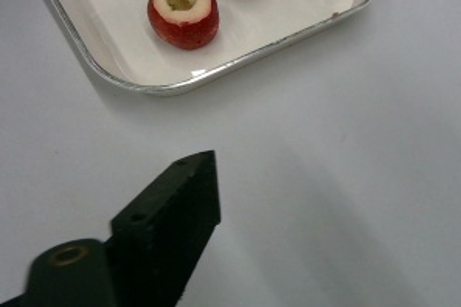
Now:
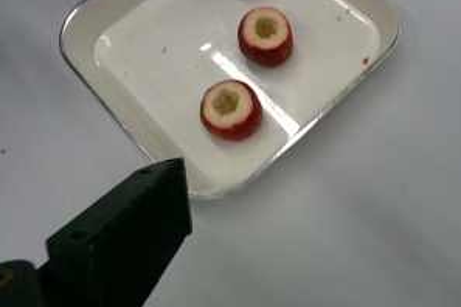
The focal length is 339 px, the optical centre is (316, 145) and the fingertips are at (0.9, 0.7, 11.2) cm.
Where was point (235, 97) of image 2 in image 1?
out of view
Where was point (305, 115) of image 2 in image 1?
[261, 42]
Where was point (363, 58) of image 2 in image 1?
[332, 12]
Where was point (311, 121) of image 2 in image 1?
[266, 47]
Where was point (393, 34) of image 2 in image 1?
out of view
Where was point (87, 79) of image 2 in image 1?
out of view
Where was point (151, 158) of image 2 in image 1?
[79, 46]
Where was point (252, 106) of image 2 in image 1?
[209, 11]
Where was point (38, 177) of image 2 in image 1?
out of view
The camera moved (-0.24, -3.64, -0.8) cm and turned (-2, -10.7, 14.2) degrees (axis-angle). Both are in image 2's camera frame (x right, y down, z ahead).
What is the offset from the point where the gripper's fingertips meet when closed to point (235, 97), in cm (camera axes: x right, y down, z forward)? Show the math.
Same point in image 1: out of view, so can't triangulate
Depth ~ 17.0 cm
Right of the camera = (x - centre x) * depth / focal length = (235 - 316) * 17.0 / 339 = -4.1 cm
Down from the camera = (y - centre y) * depth / focal length = (97 - 145) * 17.0 / 339 = -2.4 cm
Offset = (right, down, depth) - fingertips = (-4.1, -2.4, 17.0) - (0.9, 0.7, 11.2) = (-5.0, -3.1, 5.8) cm
Between the fingers? no
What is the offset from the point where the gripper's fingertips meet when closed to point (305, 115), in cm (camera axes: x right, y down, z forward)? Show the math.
Same point in image 1: (261, 42)
Lens distortion: small
With the camera's turn undone = (261, 42) rotated by (2, 10.7, -14.2) degrees = (299, 40)
Shift in y = 40 - 115 = -75 px
Pixels from centre = 40 - 145 = -105 px
Depth = (focal length * move down - pixels from centre * move ahead) / shift = (339 * (-3.64) - (-105) * (-0.8)) / (-75) = (-1233.96 - 84) / (-75) = -1317.96 / (-75) = 17.6 cm
Right of the camera = (x - centre x) * depth / focal length = (305 - 316) * 17.6 / 339 = -0.6 cm
Down from the camera = (y - centre y) * depth / focal length = (115 - 145) * 17.6 / 339 = -1.6 cm
Offset = (right, down, depth) - fingertips = (-0.6, -1.6, 17.6) - (0.9, 0.7, 11.2) = (-1.5, -2.3, 6.4) cm
Between the fingers? no
